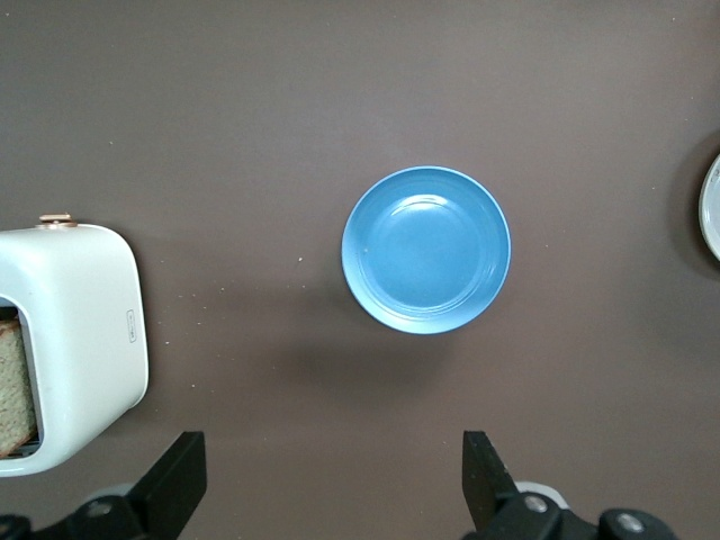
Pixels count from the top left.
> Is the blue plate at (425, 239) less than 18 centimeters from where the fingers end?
nope
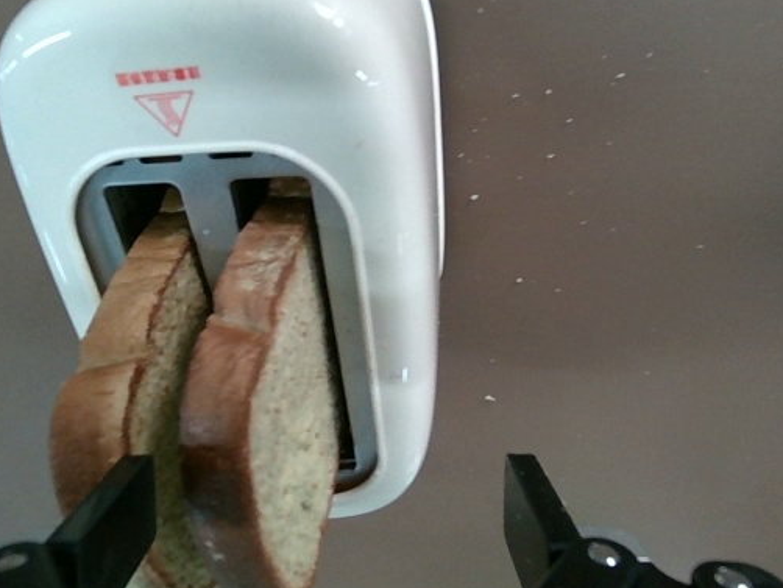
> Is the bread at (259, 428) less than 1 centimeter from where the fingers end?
nope
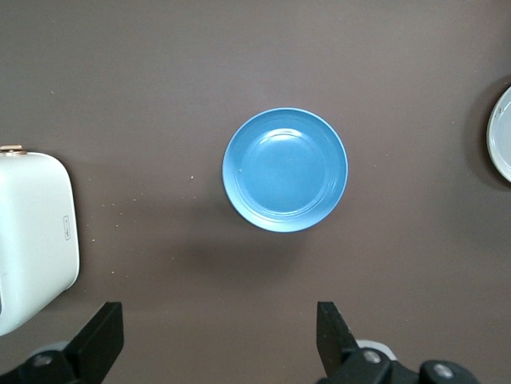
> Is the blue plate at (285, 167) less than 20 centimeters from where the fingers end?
nope
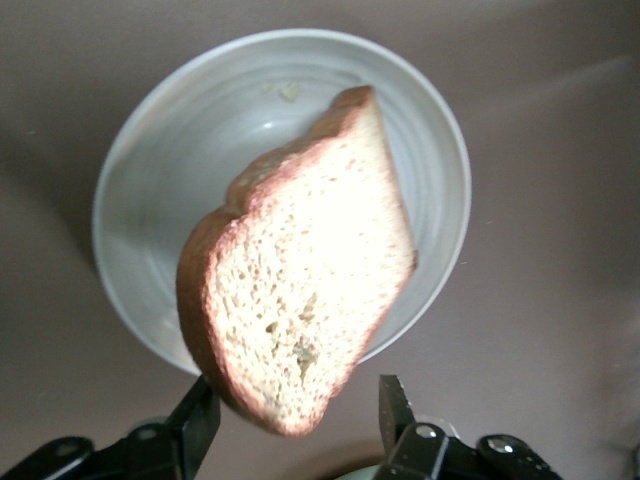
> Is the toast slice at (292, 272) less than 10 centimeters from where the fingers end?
yep
